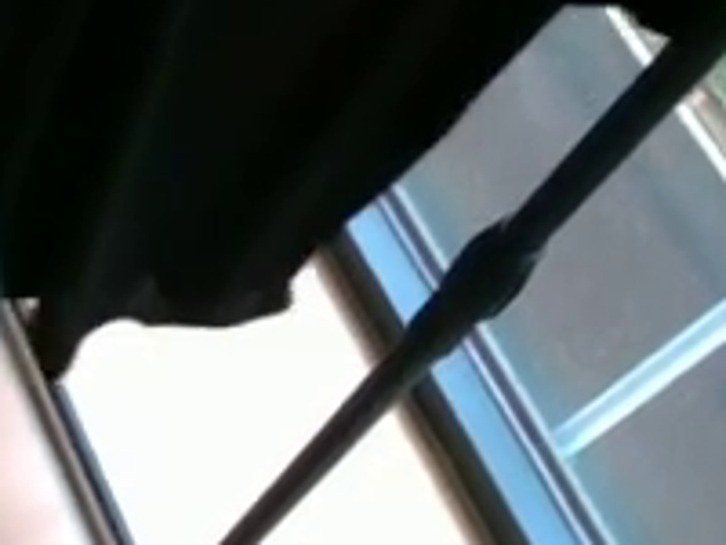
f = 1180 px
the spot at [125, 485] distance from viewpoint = 1.21 m.
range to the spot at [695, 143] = 1.22 m.
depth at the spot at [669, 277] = 1.30 m.
